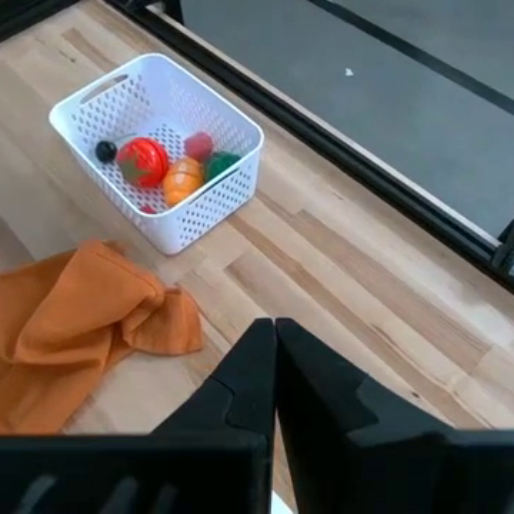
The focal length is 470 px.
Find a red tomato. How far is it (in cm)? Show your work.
Position in the image: (142, 154)
Endpoints: (117, 162), (167, 162)
Size in pixels = 167 - 117 = 50 px
True size: about 5.3 cm
Distance from the camera = focal length * true size / size in pixels = 470 * 5.3 / 50 = 49.8 cm
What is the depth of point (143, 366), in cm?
42.5
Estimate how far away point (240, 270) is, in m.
0.470
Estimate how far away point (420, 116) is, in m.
1.746
